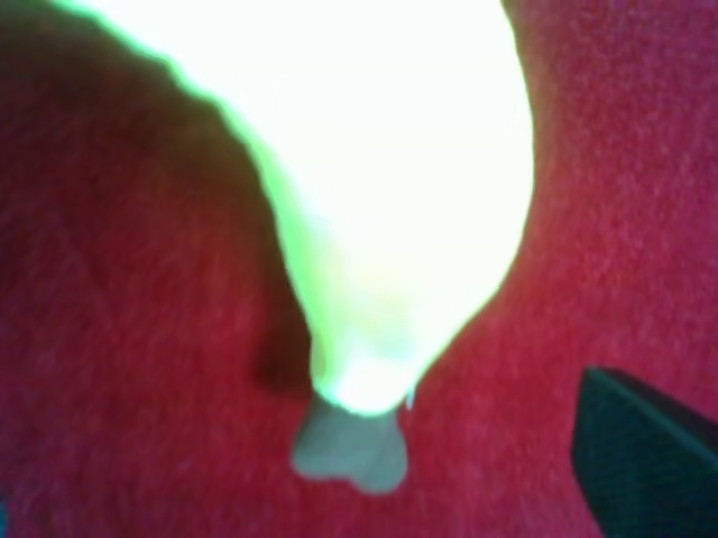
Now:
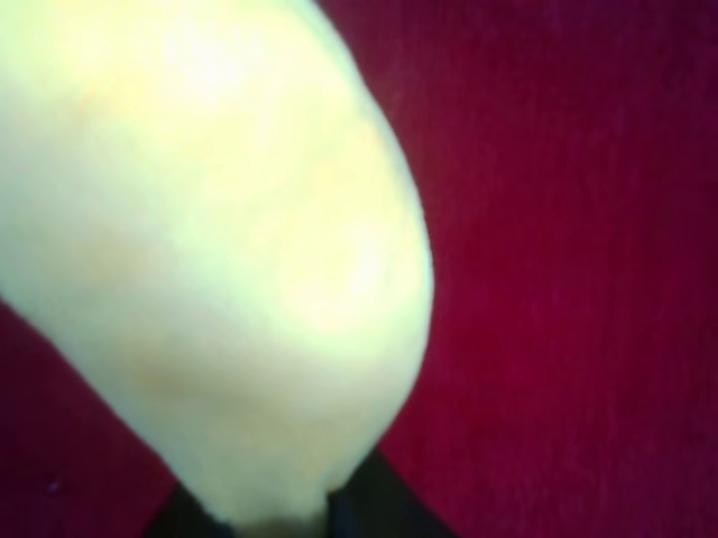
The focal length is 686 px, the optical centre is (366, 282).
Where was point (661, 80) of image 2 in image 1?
out of view
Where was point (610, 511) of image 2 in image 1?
out of view
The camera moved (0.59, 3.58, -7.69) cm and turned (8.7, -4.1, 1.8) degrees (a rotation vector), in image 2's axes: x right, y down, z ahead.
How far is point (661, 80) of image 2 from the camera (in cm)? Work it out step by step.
In image 1: out of view, so can't triangulate
Depth ≈ 21.9 cm
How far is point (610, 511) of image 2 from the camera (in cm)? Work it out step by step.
In image 1: out of view, so can't triangulate
Depth ≈ 25.6 cm
